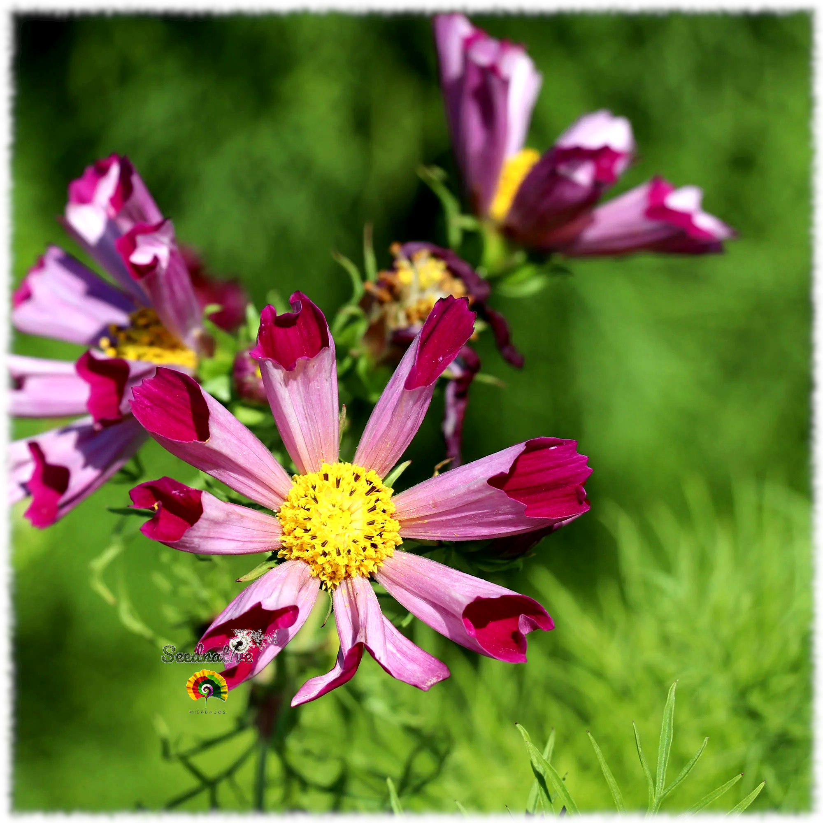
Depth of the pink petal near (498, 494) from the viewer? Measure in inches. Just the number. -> 6.7
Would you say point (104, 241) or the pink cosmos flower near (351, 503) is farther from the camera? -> point (104, 241)
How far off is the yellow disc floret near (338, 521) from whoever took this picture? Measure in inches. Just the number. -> 6.7
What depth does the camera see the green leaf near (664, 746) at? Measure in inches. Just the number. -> 6.9
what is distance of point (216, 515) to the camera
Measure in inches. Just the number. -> 6.6
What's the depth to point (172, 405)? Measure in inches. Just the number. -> 6.6
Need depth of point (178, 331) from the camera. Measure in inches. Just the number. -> 8.1
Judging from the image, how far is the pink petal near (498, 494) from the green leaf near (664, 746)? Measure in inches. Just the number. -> 1.7
